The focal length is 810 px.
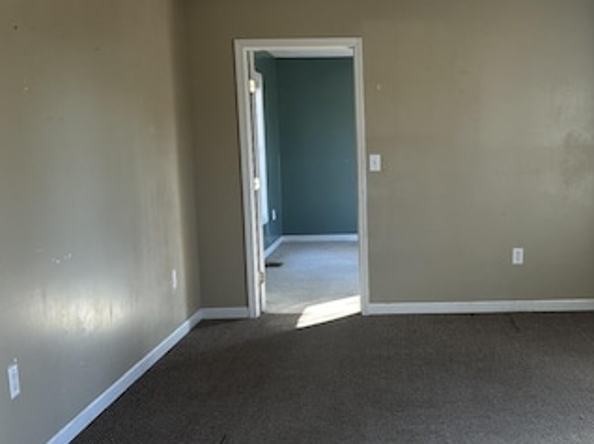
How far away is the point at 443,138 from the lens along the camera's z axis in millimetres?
5764

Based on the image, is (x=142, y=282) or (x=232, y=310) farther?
(x=232, y=310)

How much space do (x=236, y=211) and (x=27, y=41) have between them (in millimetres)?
2747

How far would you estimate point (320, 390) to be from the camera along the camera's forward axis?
13.6 ft

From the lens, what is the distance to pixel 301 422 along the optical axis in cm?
370

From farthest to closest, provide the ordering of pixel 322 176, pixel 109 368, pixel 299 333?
1. pixel 322 176
2. pixel 299 333
3. pixel 109 368

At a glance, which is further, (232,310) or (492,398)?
(232,310)

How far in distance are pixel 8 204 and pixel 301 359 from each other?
2.15m

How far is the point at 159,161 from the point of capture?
5.16 metres

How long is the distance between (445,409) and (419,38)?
2.94 m

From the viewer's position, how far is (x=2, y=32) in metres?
3.21

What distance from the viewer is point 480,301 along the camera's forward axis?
585 centimetres

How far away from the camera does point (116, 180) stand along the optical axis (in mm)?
4342

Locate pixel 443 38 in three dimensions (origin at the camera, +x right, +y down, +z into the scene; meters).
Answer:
(1.04, -1.30, 5.69)

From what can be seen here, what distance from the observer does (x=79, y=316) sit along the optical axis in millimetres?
3803

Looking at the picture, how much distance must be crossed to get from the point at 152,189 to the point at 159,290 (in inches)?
24.4

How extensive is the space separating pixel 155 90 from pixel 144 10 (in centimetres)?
47

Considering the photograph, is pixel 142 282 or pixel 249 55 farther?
pixel 249 55

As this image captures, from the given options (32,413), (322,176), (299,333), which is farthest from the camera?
(322,176)

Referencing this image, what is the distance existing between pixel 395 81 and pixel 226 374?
2460mm

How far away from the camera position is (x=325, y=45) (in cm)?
575

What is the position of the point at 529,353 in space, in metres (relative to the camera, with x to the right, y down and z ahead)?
(1.39, 0.79, 4.66)

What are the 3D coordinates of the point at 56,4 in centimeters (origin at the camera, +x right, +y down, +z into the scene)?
(-103, -94, 372)
